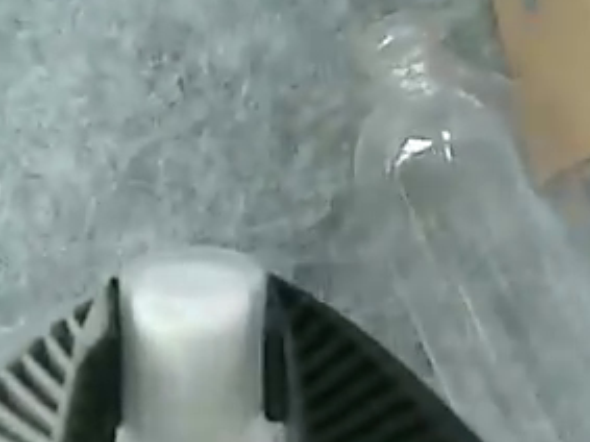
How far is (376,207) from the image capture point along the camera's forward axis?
0.222 meters

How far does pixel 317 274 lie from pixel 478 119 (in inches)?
2.13

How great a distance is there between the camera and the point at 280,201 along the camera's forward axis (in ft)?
0.726

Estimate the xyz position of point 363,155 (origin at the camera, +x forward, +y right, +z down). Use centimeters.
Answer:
(22.5, 1.6, -1.6)

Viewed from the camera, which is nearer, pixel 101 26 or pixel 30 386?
pixel 30 386

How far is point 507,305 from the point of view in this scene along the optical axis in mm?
217

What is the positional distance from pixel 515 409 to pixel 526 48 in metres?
0.082

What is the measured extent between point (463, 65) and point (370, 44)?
23 mm

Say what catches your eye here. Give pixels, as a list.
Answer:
- slim clear bottle (480, 305)

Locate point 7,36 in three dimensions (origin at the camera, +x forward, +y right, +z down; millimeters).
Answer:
(230, -71, -46)

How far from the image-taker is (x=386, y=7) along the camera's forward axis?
235 millimetres

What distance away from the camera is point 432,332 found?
215 millimetres

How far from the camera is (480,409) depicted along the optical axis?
0.211 meters

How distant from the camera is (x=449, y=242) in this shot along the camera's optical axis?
0.722ft

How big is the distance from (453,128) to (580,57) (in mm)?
39

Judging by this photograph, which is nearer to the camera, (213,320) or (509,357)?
(213,320)

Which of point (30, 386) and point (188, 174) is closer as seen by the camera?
point (30, 386)

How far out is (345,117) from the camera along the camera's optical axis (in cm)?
22.7
